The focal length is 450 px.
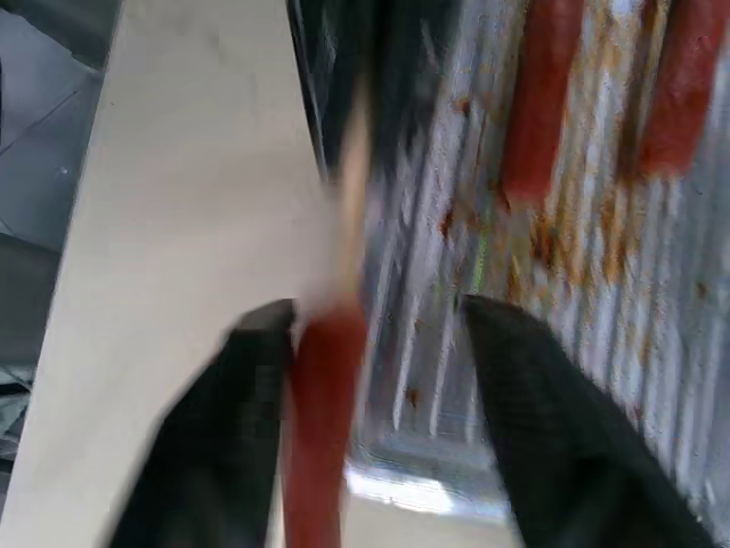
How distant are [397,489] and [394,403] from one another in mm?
29

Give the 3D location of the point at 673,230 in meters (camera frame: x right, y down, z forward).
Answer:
(0.112, -0.015, 0.160)

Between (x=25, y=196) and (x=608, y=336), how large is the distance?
103.5 cm

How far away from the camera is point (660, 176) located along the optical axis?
159mm

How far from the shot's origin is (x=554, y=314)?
159 mm

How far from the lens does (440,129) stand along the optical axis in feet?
0.522

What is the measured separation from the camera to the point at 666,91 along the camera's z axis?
0.505 ft

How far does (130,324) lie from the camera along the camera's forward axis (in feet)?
0.507

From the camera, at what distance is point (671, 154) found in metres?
0.155

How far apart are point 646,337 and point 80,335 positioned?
0.639 feet

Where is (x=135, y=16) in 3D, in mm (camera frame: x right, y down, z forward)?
(-80, -92, 160)

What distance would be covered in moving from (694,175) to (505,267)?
0.245 feet

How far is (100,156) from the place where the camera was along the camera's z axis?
0.504ft

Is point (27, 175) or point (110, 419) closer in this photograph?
point (110, 419)

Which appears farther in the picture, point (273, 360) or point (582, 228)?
point (582, 228)

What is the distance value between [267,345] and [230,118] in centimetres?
11.7

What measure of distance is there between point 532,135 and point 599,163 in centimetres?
2.8

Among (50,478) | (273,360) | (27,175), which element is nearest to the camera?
(273,360)

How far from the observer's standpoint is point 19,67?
87.1cm

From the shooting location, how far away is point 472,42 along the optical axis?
15.9cm

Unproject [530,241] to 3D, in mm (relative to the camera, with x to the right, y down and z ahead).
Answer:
(61, -11, 161)

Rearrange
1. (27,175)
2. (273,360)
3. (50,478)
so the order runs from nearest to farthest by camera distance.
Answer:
(273,360) < (50,478) < (27,175)

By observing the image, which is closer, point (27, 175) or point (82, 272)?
point (82, 272)
